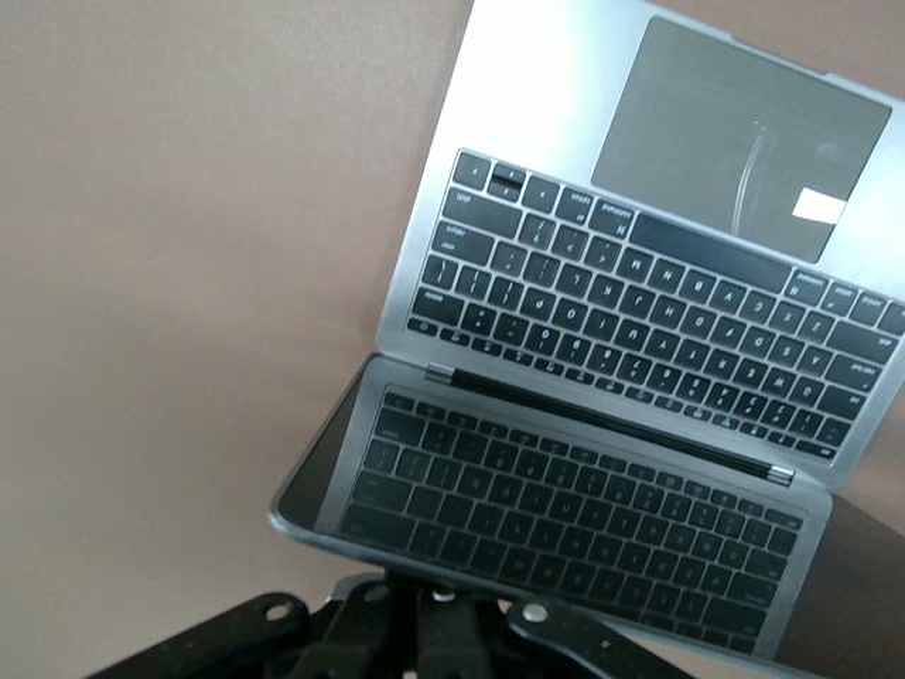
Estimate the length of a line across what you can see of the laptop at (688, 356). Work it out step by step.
True span: about 30.1 cm
Endpoints: (404, 241), (873, 432)
Span in pixels = sqrt((873 - 404)^2 + (432 - 241)^2) = 506 px
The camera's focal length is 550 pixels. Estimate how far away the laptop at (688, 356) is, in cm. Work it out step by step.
Distance = focal length * true span / span in pixels = 550 * 30.1 / 506 = 32.7 cm
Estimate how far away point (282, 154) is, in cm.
28.6
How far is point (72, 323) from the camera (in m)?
0.309
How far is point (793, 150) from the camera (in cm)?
28.3
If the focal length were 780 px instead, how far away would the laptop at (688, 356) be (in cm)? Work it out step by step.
Distance = focal length * true span / span in pixels = 780 * 30.1 / 506 = 46.4 cm
